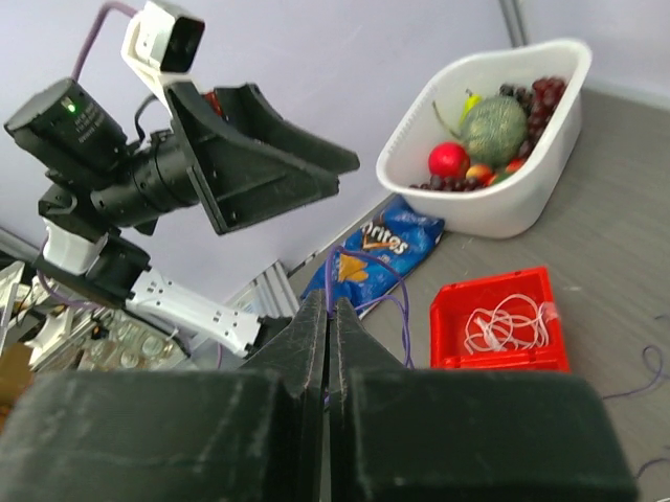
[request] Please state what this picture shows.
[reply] The picture shows a gripper's view of a grey surface with several containers and items on it, with a robot arm at the left.
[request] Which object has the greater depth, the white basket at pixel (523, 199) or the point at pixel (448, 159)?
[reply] The point at pixel (448, 159)
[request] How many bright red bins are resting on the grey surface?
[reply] One bin.
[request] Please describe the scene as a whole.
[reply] A black and white robot arm with a dark gripper extends over a grey work surface, while the dark fingers of another gripper fill the bottom of the view. On the surface are a white tub of fruit, a blue bag of snacks and a red bin containing a coiled pale cord. Purple cords run across parts of the scene, and a cluttered area with clear glass or plastic items is visible at the lower left.
